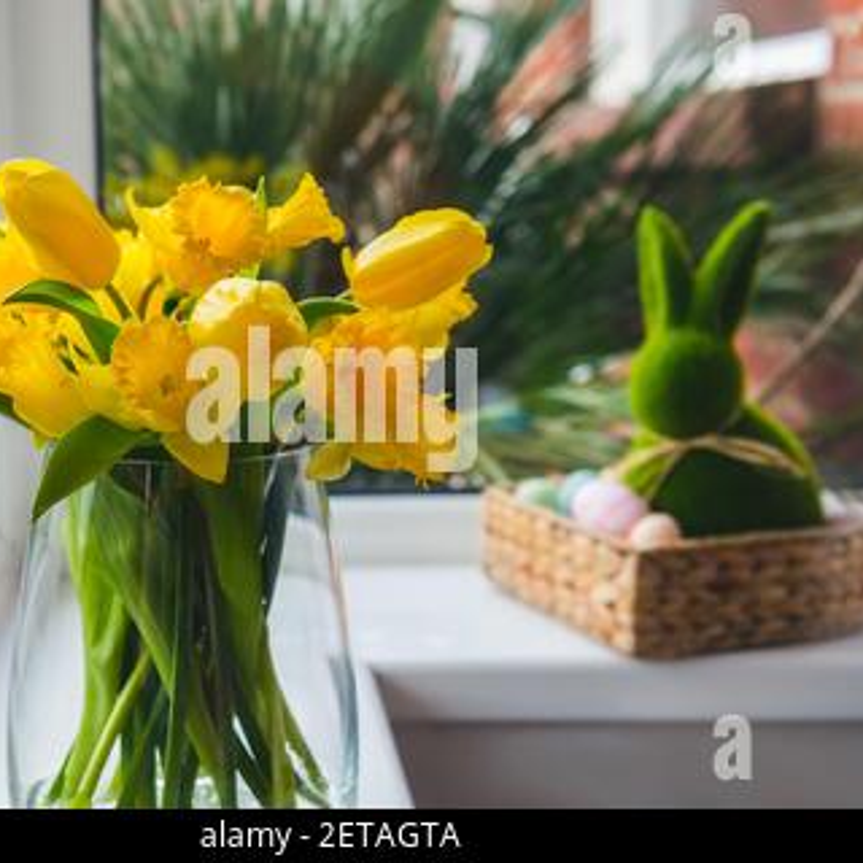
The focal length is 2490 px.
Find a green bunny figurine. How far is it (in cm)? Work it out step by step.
Pixel: (707, 392)
Opposite edges: (664, 214), (732, 532)
Apparent span = √((732 - 664)² + (532 - 214)²) = 325 px
Actual span ≈ 24.1 cm
Depth = focal length × actual span / apparent span = 2490 × 24.1 / 325 = 184.6 cm
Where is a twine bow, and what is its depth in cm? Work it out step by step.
Pixel: (710, 446)
Opposite edges: (610, 470), (794, 459)
Apparent span = √((794 - 610)² + (470 - 459)²) = 184 px
Actual span ≈ 13.7 cm
Depth = focal length × actual span / apparent span = 2490 × 13.7 / 184 = 185.4 cm
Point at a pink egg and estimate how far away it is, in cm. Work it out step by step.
Pixel: (608, 508)
Opposite edges: (573, 502), (645, 513)
Apparent span = √((645 - 573)² + (513 - 502)²) = 73 px
Actual span ≈ 5.4 cm
Depth = focal length × actual span / apparent span = 2490 × 5.4 / 73 = 184.2 cm
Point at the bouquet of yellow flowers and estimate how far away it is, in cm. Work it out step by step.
Pixel: (184, 413)
Opposite edges: (130, 198), (260, 802)
Apparent span = √((260 - 130)² + (802 - 198)²) = 618 px
Actual span ≈ 34.0 cm
Depth = focal length × actual span / apparent span = 2490 × 34.0 / 618 = 137.0 cm
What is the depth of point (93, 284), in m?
1.35
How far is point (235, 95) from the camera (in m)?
2.03
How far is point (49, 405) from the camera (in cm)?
135.3
